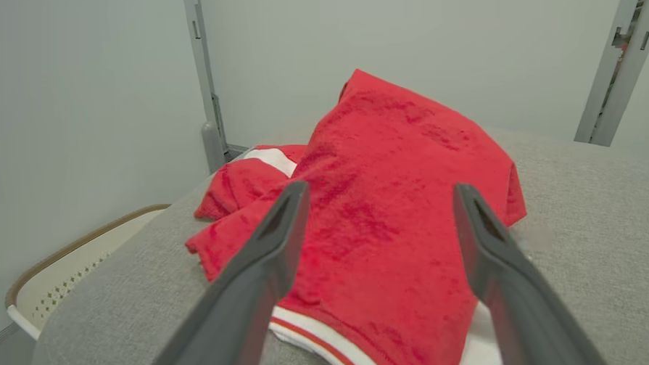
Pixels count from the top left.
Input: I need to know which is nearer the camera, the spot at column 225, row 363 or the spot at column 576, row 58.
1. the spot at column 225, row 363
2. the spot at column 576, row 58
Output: 1.
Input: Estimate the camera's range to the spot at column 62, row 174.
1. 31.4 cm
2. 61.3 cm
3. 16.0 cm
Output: 2.
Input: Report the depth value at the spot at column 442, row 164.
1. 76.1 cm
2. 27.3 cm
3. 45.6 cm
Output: 2.
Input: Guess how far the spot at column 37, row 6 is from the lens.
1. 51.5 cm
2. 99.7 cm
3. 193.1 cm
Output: 1.
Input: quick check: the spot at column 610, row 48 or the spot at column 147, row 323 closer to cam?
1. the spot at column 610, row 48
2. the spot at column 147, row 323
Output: 2.
